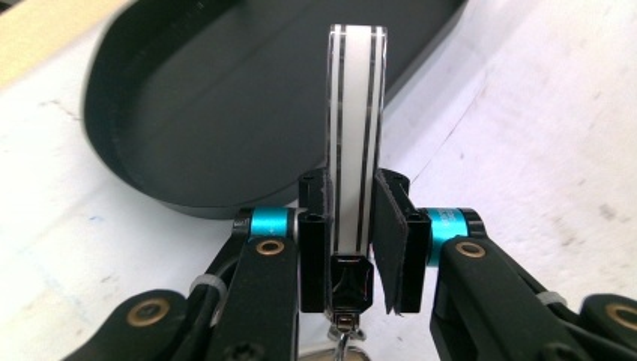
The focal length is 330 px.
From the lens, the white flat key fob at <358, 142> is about 92 millimeters away.
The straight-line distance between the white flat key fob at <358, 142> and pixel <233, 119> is 131 millimeters.
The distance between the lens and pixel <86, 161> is 193 millimeters.
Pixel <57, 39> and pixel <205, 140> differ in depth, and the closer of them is pixel <205, 140>.
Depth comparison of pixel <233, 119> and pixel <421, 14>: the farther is pixel <421, 14>.
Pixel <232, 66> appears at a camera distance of 217 millimeters.
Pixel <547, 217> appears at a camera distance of 189 millimeters.
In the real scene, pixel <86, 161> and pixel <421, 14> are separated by 248 millimeters, point to point.
